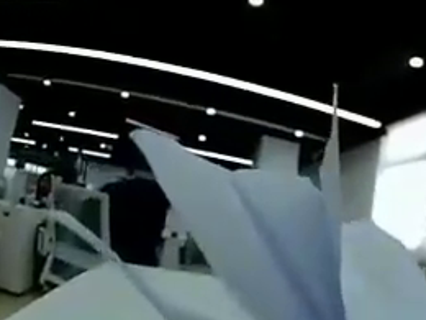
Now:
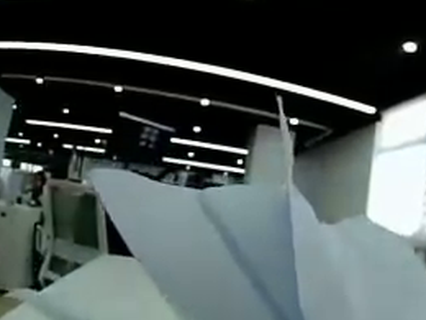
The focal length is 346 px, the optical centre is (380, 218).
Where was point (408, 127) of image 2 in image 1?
[413, 142]
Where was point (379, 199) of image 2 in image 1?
[382, 213]
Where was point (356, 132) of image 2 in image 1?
[361, 146]
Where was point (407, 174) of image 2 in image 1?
[410, 189]
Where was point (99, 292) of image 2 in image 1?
[102, 299]
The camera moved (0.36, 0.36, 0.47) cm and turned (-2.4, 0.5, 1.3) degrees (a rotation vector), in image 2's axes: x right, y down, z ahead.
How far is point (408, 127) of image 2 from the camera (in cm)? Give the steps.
Same point in image 1: (413, 142)
Lens distortion: small
With the camera's turn undone = (413, 142) rotated by (2.4, -0.5, -1.3) degrees = (408, 126)
Shift in y = 126 - 127 = -1 px, too small to triangulate
Estimated depth ≈ 445.3 cm
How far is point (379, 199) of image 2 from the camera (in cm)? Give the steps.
Same point in image 1: (382, 213)
Lens distortion: small
With the camera's turn undone = (382, 213) rotated by (2.4, -0.5, -1.3) degrees = (379, 198)
Shift in y = 198 - 199 = -1 px, too small to triangulate
Estimated depth ≈ 474.9 cm
